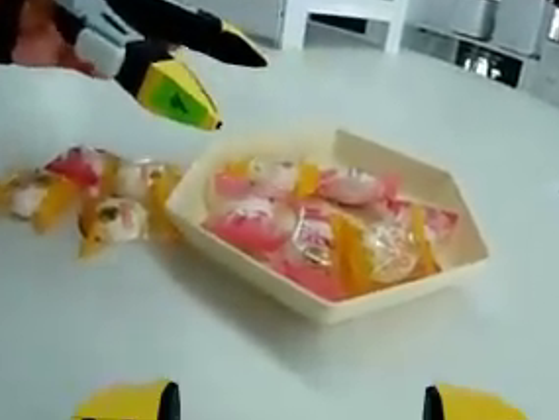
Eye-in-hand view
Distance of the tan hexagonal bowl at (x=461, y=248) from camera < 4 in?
no

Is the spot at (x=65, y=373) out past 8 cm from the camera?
yes

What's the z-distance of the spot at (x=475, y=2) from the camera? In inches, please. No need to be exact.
Estimated at 82 in.

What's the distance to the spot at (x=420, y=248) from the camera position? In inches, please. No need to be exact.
The camera is 9 in from the spot at (x=420, y=248).

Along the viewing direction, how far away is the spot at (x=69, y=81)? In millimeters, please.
Somewhere near 524 mm.

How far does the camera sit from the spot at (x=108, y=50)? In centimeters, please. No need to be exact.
About 21 cm from the camera.

